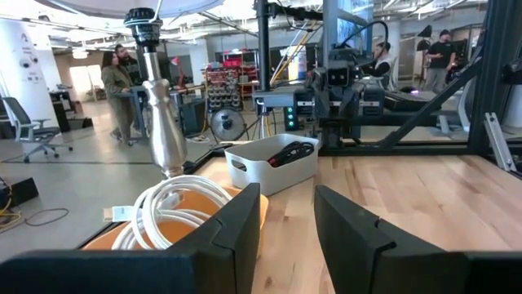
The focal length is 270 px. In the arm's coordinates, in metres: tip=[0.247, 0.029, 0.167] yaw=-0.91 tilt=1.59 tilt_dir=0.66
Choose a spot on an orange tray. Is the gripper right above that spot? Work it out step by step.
Orange tray: at (174, 229)
Spot straight below the gripper: below the picture
Error right in the picture ≈ -0.137 m
Error up in the picture ≈ 0.187 m
Picture right, in the arm's axes = (cos(yaw), sin(yaw)) = (cos(-0.91), sin(-0.91)) = (0.614, -0.790)
Picture up, in the arm's axes = (-sin(yaw), cos(yaw)) = (0.790, 0.614)
Move = error right · picture right + error up · picture up = -0.137 · (0.614, -0.790) + 0.187 · (0.790, 0.614) = (0.064, 0.223) m
Target = tip + move = (0.247, 0.029) + (0.064, 0.223) = (0.311, 0.252) m
Length of the move = √(0.064² + 0.223²) = 0.232 m
Lined up (within 0.02 m)? 0.232 ≥ 0.02, so no
